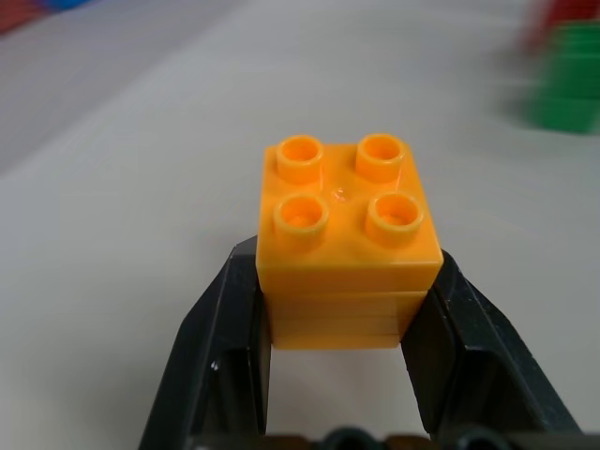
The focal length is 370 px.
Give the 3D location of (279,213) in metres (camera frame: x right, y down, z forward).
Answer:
(-0.003, -0.002, 0.066)

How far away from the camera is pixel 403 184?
77 millimetres

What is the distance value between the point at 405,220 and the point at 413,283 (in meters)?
0.012

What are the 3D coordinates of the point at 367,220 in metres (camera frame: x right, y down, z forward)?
(0.012, -0.001, 0.067)

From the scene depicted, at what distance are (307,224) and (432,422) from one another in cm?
4.3

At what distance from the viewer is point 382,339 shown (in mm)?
82

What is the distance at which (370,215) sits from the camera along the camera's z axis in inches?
2.59

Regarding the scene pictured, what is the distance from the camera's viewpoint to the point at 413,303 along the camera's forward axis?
7.3 centimetres

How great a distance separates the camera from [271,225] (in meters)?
0.070

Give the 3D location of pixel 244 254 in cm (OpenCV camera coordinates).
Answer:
(-1.2, 0.6, 7.9)

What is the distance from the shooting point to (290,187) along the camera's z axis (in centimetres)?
7.6

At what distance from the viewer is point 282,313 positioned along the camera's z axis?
76mm

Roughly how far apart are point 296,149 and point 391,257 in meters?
0.031

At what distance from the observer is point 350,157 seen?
0.083m

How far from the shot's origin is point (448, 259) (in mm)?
77

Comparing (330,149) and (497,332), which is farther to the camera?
(330,149)

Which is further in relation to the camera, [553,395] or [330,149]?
[330,149]

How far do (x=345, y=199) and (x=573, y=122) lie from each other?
166mm

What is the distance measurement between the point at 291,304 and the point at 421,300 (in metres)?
0.025

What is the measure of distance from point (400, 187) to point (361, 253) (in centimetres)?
2.0
